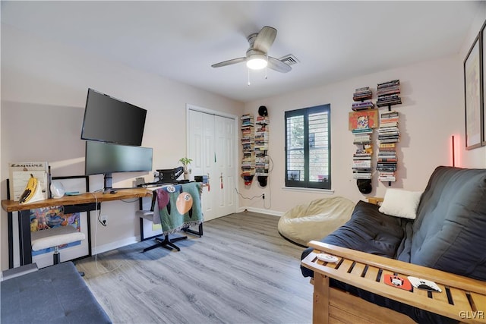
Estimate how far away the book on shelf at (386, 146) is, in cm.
316.2
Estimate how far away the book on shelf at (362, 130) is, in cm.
336.5
